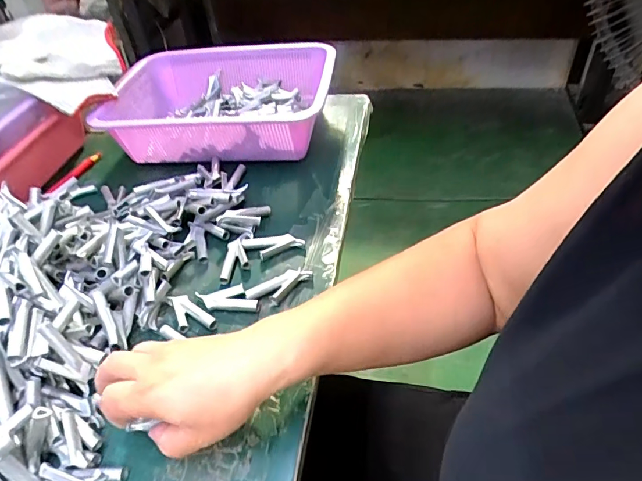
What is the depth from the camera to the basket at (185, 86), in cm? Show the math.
Edge pixels: (90, 112), (323, 108)
Real span parallel to the image plane: about 33.0 cm
Span in the image = sqrt((323 - 90)^2 + (112 - 108)^2) = 233 px
Focal length: about 450 px
Distance = focal length * real span / span in the image = 450 * 33.0 / 233 = 63.7 cm
